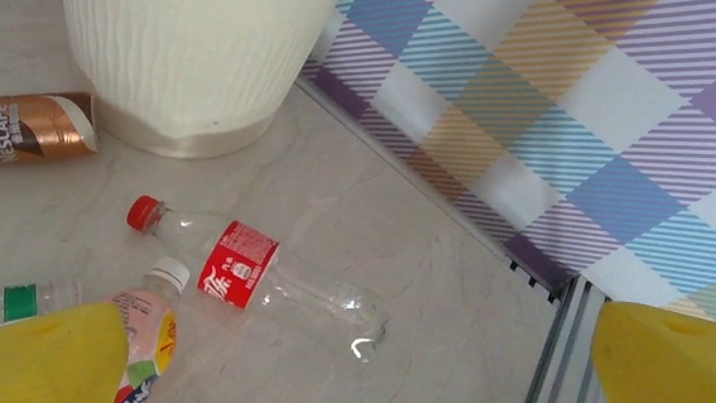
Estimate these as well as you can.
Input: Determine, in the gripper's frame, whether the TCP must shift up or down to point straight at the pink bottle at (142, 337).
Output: Down.
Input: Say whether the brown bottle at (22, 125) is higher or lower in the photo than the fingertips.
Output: Higher.
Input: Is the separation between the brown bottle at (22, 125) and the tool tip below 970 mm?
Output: Yes.
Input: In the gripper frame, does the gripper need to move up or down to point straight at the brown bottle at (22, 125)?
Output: Down.
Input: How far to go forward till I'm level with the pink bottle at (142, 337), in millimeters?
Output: Approx. 175 mm.
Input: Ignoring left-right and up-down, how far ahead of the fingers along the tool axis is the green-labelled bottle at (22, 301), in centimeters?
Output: Approx. 18.8 cm.
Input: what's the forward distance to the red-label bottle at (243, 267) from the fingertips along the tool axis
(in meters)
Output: Approx. 0.250 m.
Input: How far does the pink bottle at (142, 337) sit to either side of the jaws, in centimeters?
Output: Left 14.5 cm.
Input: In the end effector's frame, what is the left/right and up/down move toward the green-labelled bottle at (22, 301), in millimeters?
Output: Left 229 mm, down 174 mm.
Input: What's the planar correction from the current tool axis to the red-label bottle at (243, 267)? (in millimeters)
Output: Left 91 mm, down 196 mm.
